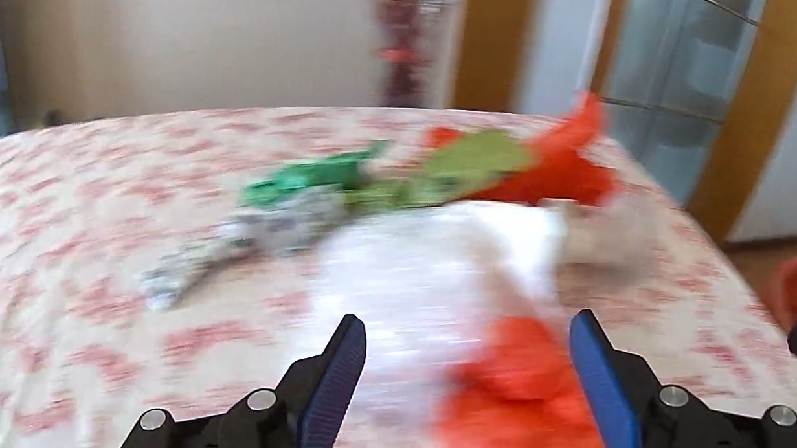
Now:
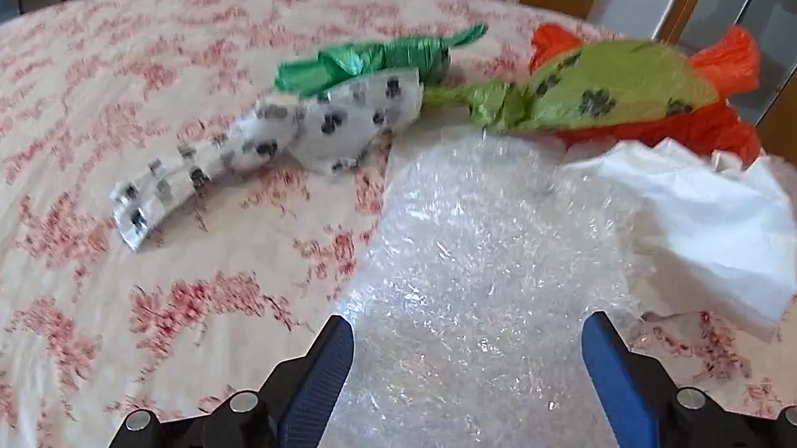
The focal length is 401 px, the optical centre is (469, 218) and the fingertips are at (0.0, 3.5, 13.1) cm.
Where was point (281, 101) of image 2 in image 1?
[251, 212]
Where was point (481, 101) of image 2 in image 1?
[381, 196]
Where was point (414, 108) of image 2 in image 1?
[341, 208]
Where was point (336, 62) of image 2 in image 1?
[284, 182]
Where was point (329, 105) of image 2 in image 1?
[283, 211]
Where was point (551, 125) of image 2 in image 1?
[428, 203]
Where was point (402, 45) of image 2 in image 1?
[328, 163]
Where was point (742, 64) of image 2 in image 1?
[586, 129]
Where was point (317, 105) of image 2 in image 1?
[275, 213]
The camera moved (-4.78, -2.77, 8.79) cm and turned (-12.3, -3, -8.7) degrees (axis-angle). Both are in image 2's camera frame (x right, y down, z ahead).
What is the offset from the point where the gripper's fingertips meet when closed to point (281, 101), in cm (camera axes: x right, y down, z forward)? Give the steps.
Same point in image 1: (251, 212)
Lens distortion: too large to triangulate
Estimated depth ≈ 16.1 cm
Right of the camera ≈ -8.5 cm
Down from the camera ≈ -5.3 cm
Offset = (right, down, depth) - fingertips = (-8.5, -5.3, 16.1) - (0.0, 3.5, 13.1) = (-8.5, -8.8, 3.0) cm
Is that point where the fingertips would close? no
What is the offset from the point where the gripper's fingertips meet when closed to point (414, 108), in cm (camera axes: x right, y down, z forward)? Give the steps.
Same point in image 1: (341, 208)
Lens distortion: too large to triangulate
Estimated depth ≈ 18.4 cm
Right of the camera ≈ -2.6 cm
Down from the camera ≈ -5.2 cm
Offset = (right, down, depth) - fingertips = (-2.6, -5.2, 18.4) - (0.0, 3.5, 13.1) = (-2.6, -8.7, 5.3) cm
Is that point where the fingertips would close? no
